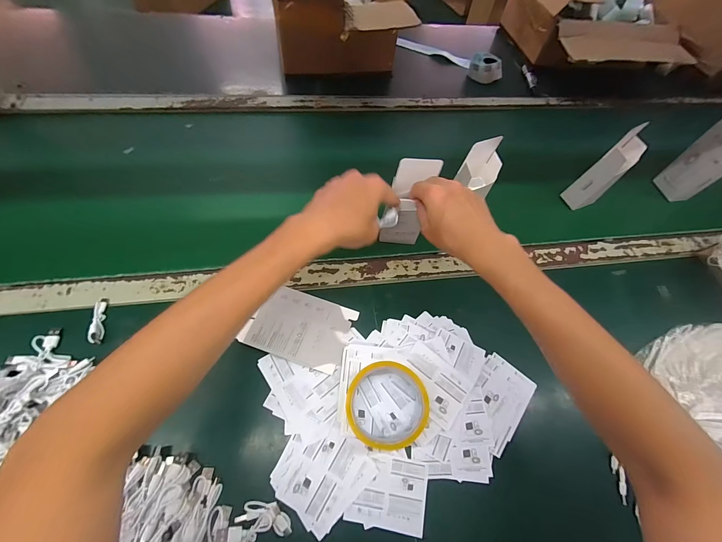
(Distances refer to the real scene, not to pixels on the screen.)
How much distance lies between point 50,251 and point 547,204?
1046 millimetres

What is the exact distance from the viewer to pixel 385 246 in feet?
1.784

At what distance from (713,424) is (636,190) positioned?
711 millimetres

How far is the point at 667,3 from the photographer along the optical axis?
86.0cm

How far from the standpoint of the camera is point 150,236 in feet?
2.313

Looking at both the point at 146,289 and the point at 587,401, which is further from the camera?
the point at 146,289

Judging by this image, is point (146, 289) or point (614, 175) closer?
point (146, 289)

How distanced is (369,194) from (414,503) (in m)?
0.357

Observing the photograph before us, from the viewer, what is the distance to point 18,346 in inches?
15.22

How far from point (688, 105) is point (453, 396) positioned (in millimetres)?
1059

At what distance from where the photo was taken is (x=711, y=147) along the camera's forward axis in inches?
22.01

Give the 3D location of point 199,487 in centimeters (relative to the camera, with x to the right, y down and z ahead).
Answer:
(-17.6, 23.6, 34.2)

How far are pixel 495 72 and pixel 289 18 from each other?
1.633ft

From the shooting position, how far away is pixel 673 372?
17.67 inches

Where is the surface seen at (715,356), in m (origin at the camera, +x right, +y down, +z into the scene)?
(0.512, 0.123, 0.451)

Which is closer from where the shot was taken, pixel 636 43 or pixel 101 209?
pixel 101 209

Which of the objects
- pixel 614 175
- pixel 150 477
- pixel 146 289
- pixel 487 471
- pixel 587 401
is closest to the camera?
pixel 587 401

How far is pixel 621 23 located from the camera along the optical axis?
80.4 cm

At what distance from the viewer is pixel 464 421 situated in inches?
15.72

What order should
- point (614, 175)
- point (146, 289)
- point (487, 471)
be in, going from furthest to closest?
point (614, 175) → point (146, 289) → point (487, 471)

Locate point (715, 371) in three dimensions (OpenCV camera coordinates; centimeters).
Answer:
(49.4, 14.0, 43.7)

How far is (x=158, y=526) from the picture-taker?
1.017 ft

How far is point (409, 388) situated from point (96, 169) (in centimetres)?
68.7
